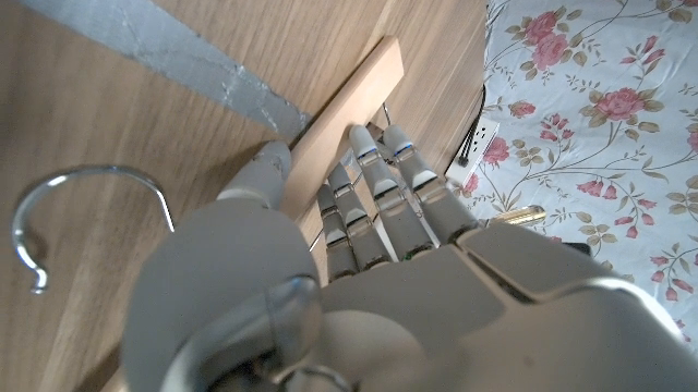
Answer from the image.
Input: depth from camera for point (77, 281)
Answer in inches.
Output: 4.3 inches, roughly.
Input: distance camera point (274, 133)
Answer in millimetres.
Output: Somewhere near 151 millimetres.
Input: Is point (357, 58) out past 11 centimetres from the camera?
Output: yes
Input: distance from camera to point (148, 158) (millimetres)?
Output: Point (148, 158) sits about 108 millimetres away.
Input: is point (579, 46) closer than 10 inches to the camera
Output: no
